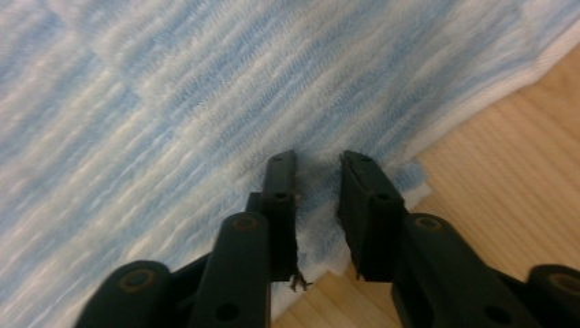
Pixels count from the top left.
The camera's distance to the towel at pixel 205,88 is greater than its distance to the spot at pixel 375,201 by 0.024m.
The image puts the spot at pixel 104,230 at a depth of 0.104m.
The direct distance between the spot at pixel 375,201 and the towel at pixel 205,88 works out to 0.064m.
